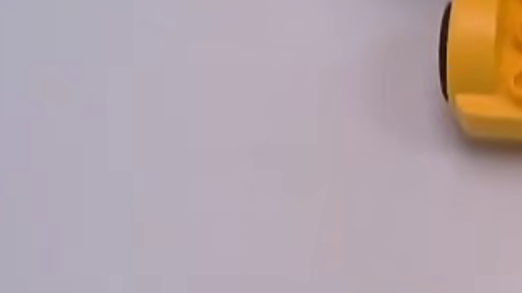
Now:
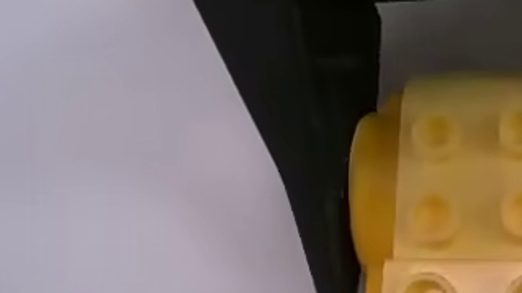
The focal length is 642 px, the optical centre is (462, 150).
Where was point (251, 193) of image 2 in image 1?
out of view
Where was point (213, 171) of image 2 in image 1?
out of view
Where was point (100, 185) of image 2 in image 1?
out of view
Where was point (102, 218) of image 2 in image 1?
out of view
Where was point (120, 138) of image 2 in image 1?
out of view
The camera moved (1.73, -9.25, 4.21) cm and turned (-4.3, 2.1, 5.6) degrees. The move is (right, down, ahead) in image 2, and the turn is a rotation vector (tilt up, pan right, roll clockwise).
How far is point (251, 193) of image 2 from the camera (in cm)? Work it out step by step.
Same point in image 1: out of view, so can't triangulate
Depth ≈ 16.5 cm
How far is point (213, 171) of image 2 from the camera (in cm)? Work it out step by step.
Same point in image 1: out of view, so can't triangulate
Depth ≈ 16.9 cm
